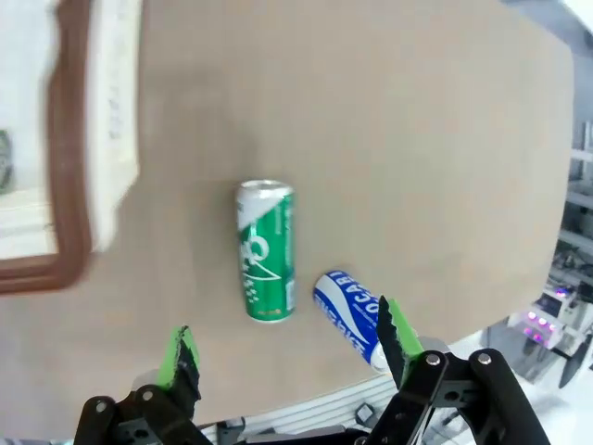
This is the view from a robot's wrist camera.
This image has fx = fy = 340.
Operator: ok so the spot at (159, 352) and the spot at (528, 375), which one is further away from the camera in this shot
1) the spot at (159, 352) 2) the spot at (528, 375)
Robot: 2) the spot at (528, 375)
Operator: Which is farther out, the spot at (513, 318) or the spot at (259, 108)?
1) the spot at (259, 108) 2) the spot at (513, 318)
Robot: 2) the spot at (513, 318)
Operator: Along the viewing direction, how far away is the spot at (152, 140)?
1) 1.015 m 2) 1.932 m 3) 0.280 m 4) 0.533 m
Robot: 3) 0.280 m
Operator: Say the depth of the spot at (107, 320).
1) 0.632 m 2) 0.311 m
Robot: 2) 0.311 m
Operator: Tell me how far into the scene the spot at (491, 197) sits, measured from the camera.
1) 0.680 m 2) 0.325 m 3) 0.470 m
Robot: 3) 0.470 m
Operator: How far from the spot at (513, 318) is the spot at (152, 140)?
1) 6.698 m 2) 3.133 m
Robot: 2) 3.133 m
